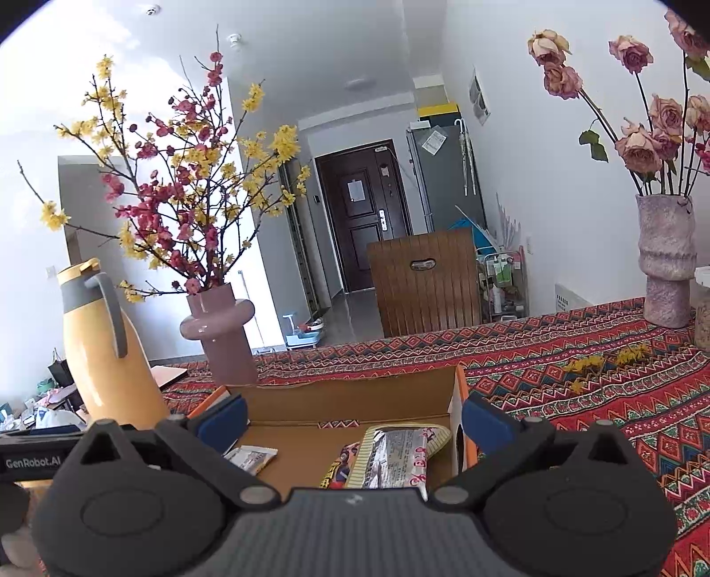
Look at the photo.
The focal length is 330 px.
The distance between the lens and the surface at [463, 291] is 1135 millimetres.
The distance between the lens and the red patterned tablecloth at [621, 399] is 291 millimetres.
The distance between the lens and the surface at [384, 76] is 2946 millimetres.
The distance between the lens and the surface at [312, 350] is 727 millimetres.
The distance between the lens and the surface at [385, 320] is 1246 millimetres.
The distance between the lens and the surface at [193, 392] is 621 millimetres.
